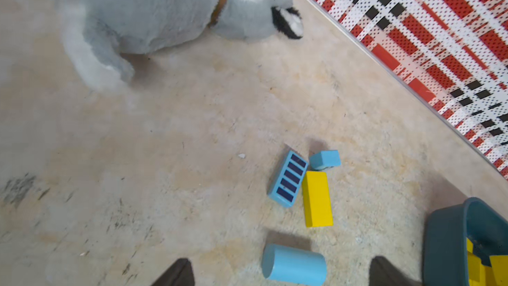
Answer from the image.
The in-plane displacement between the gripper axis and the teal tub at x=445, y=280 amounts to 21 centimetres right and 19 centimetres down.
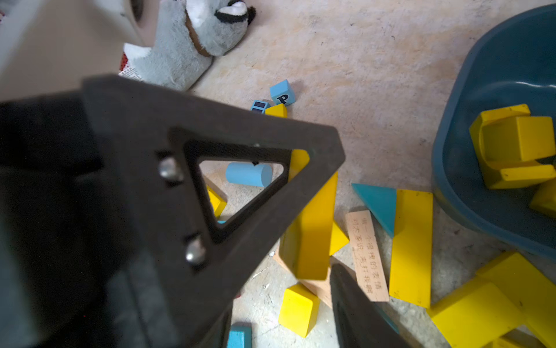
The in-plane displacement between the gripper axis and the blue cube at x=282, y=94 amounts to 0 centimetres right and 5 centimetres up.
